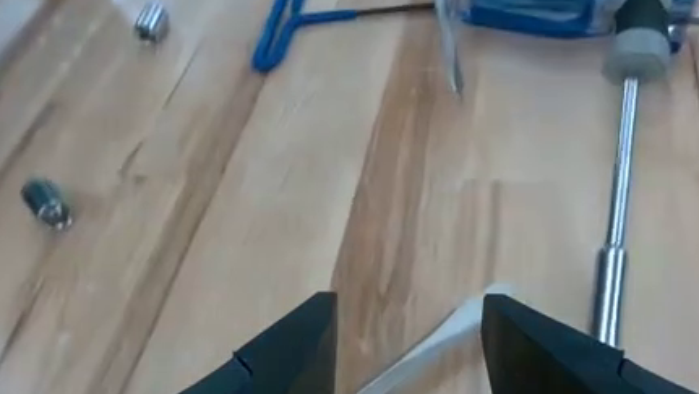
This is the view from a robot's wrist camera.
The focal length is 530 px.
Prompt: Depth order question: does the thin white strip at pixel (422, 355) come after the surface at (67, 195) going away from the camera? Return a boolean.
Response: false

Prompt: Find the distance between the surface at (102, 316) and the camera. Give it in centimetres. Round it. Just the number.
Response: 22

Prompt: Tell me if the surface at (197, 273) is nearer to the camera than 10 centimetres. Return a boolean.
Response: false

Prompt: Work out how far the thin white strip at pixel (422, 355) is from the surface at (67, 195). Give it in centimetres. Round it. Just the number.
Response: 21

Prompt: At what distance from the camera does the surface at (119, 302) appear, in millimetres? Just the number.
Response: 225

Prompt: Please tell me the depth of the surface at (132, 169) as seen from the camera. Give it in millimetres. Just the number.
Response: 273

